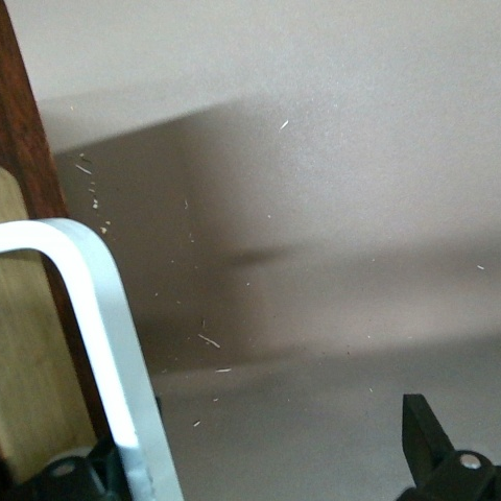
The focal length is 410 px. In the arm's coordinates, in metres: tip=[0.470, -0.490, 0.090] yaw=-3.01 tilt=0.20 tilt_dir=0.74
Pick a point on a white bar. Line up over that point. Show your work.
White bar: at (104, 344)
Spot straight below the gripper: (319, 322)
Offset right in the picture ≈ -0.037 m
Offset up in the picture ≈ 0.049 m (measured in the arm's xy plane; from this camera angle, the point appears below the landing spot)
Picture right, in the arm's axes = (cos(yaw), sin(yaw)) = (cos(-3.01), sin(-3.01)) = (-0.991, -0.131)
Picture up, in the arm's axes = (-sin(yaw), cos(yaw)) = (0.131, -0.991)
Move = offset right × picture right + offset up × picture up = -0.037 × (-0.991, -0.131) + 0.049 × (0.131, -0.991) = (0.043, -0.044) m
Target = tip + move = (0.470, -0.490) + (0.043, -0.044) = (0.513, -0.534) m
Length of the move = √(0.043² + (-0.044)²) = 0.062 m
Already lined up (within 0.02 m)? 0.062 ≥ 0.02, so no
